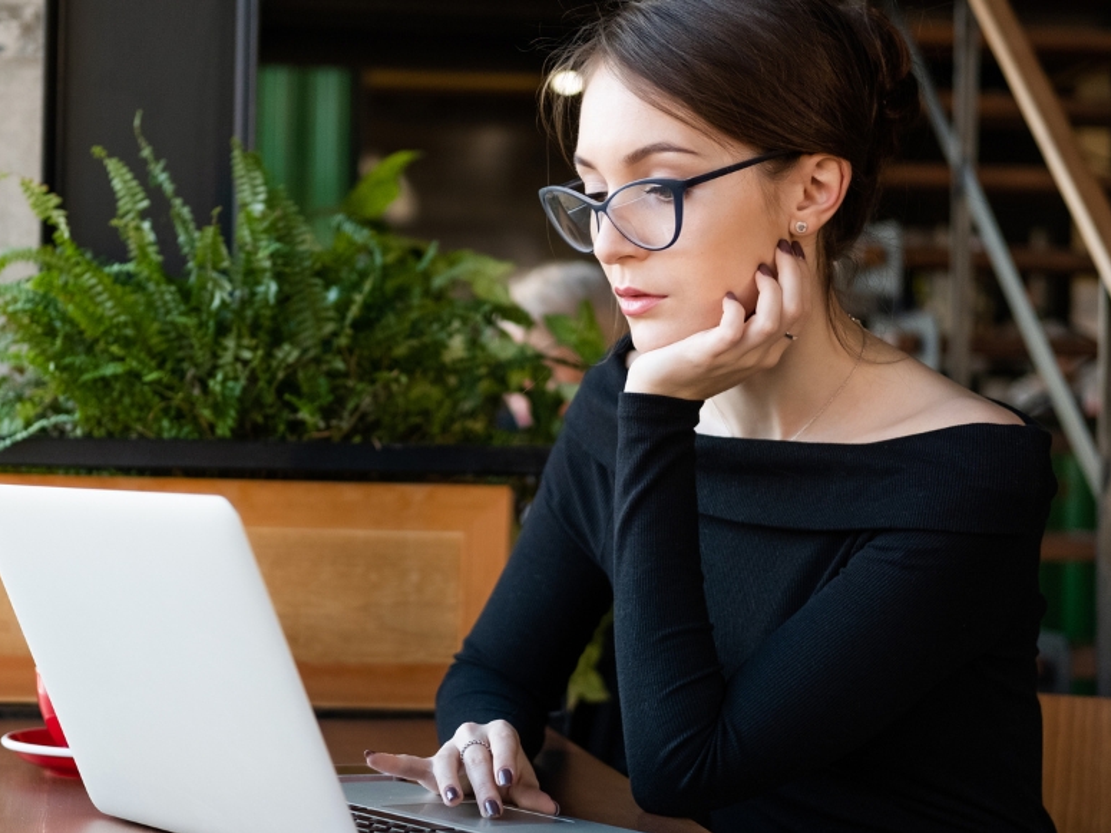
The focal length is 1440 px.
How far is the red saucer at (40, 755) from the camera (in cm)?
121.0
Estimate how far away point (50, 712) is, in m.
1.258
